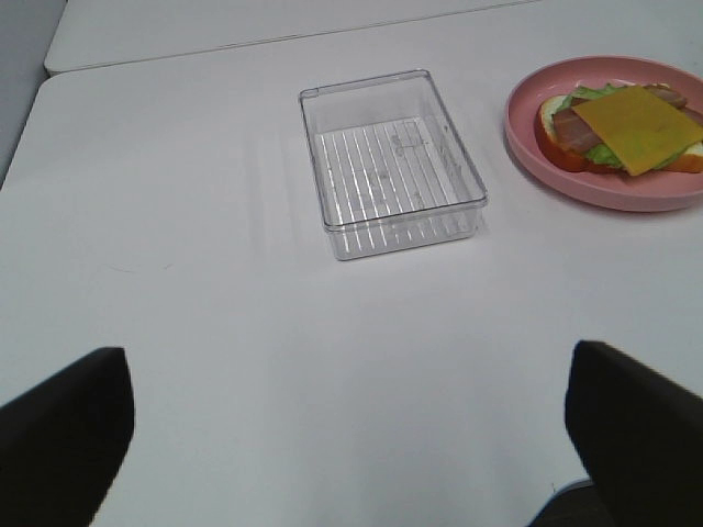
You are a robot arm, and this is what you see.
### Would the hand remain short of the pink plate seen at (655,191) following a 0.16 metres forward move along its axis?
yes

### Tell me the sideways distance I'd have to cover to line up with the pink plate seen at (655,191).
0.270 metres right

